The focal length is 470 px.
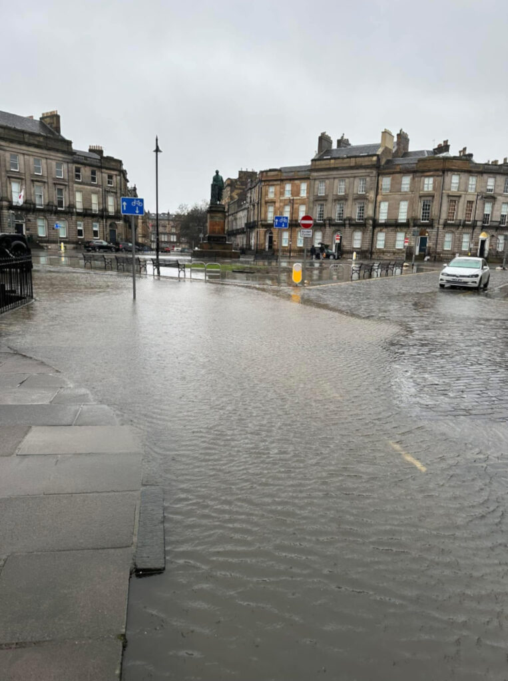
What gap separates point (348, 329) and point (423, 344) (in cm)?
181

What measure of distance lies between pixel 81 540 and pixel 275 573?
1.14m

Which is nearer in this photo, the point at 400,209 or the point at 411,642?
the point at 411,642

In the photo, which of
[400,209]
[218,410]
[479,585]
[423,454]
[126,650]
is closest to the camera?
[126,650]

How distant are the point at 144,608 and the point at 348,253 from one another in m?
67.9

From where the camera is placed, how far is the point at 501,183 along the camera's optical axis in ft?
204

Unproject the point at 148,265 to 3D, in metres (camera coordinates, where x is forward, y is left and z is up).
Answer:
(32.75, 7.33, 5.19)

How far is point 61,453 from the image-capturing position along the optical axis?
3.89m

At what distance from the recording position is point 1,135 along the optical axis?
5775cm

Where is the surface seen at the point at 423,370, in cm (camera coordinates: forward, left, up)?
(705, -253, -45)

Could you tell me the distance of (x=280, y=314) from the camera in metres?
12.1

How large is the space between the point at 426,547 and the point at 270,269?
99.2 ft

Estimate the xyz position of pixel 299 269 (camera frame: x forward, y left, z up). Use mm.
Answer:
(21062, -2016, 3157)

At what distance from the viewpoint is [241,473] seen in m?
3.71

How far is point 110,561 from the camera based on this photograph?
8.50 ft

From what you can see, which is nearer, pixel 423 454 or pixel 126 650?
pixel 126 650

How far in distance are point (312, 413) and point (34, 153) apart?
6827cm

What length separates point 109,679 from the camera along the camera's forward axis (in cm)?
192

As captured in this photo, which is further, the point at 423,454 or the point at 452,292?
the point at 452,292

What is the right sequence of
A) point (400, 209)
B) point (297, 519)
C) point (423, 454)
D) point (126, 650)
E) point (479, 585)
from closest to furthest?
point (126, 650) → point (479, 585) → point (297, 519) → point (423, 454) → point (400, 209)

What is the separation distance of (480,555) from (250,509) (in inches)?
56.8

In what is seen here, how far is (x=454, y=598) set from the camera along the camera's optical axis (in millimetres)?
2488

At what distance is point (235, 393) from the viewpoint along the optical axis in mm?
5695
